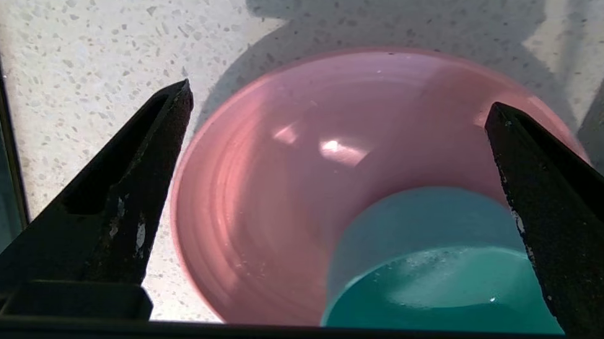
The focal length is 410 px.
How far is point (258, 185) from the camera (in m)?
0.20
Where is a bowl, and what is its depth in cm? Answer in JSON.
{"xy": [352, 127], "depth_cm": 18.5}
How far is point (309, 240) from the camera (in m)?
0.22
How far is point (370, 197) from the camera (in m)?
0.20
